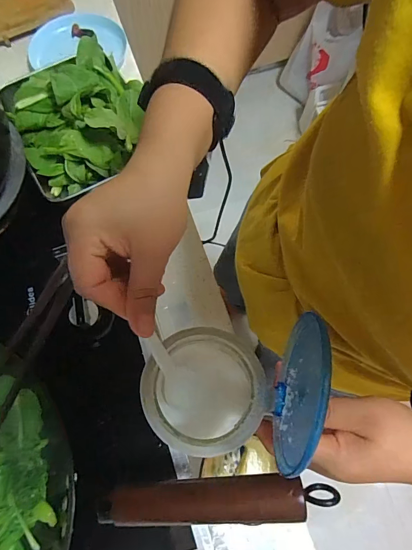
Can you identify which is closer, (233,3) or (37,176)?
(233,3)

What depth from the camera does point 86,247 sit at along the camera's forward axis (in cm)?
21.3

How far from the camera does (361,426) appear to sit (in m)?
0.246

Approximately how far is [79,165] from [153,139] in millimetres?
321

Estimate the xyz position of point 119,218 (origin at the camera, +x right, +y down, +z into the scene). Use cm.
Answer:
(-5.3, -3.4, 22.0)

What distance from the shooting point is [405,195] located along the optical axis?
0.205 meters

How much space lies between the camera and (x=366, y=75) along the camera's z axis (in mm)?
201

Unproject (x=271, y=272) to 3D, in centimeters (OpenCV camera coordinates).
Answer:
(7.1, -0.2, 40.7)

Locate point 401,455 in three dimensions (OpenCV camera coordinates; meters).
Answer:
(0.127, 0.117, 0.241)

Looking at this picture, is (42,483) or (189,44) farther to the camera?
(42,483)

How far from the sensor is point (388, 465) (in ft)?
0.792

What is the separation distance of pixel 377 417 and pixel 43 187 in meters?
0.498

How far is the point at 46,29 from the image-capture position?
67.3 cm

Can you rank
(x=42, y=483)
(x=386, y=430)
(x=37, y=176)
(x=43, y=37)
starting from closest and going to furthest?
(x=386, y=430), (x=42, y=483), (x=37, y=176), (x=43, y=37)

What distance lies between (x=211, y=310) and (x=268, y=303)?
0.412 feet

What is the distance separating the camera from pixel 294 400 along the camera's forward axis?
0.215 m

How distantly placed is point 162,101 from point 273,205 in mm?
205

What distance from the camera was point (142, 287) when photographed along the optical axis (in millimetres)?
226

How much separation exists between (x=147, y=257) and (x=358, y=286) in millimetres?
155

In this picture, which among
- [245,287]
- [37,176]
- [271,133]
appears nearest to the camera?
[245,287]

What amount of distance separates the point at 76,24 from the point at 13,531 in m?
0.803

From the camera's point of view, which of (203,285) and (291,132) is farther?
(291,132)

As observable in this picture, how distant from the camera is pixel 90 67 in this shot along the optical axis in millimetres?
562
